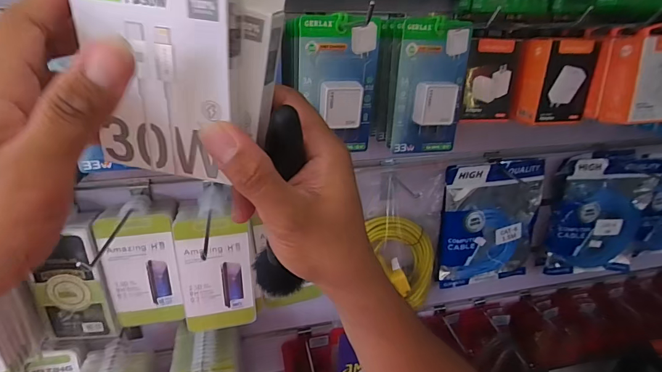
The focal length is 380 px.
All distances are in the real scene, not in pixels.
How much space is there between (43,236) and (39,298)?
1.410 ft

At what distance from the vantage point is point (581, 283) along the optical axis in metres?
0.79

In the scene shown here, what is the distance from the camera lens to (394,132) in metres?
0.44

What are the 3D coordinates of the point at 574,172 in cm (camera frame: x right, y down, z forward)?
(40.2, -2.2, 62.7)

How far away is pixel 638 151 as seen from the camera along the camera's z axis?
65.3 cm

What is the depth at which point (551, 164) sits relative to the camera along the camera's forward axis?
62.6cm

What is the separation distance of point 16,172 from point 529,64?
50.0cm

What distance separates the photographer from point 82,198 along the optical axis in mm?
497

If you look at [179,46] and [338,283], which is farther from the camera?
[338,283]

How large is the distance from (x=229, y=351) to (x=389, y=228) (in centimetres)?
29.6

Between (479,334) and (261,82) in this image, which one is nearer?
(261,82)

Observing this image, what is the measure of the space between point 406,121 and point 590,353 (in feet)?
2.44

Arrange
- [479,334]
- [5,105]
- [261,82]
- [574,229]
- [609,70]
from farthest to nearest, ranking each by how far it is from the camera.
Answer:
[479,334] → [574,229] → [609,70] → [261,82] → [5,105]

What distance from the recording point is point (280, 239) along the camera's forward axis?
21.5cm

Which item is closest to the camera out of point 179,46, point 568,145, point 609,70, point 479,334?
point 179,46

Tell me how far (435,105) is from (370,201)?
0.721 ft

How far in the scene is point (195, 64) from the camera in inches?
7.39

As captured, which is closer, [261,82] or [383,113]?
[261,82]

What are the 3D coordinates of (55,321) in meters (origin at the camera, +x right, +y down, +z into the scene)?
(-0.367, 0.181, 0.504)

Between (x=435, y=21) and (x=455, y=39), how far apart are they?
33 mm

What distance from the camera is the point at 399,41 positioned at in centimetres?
41.0

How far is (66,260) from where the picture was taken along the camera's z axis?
18.29 inches

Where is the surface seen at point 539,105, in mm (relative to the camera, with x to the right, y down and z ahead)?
(252, -97, 458)
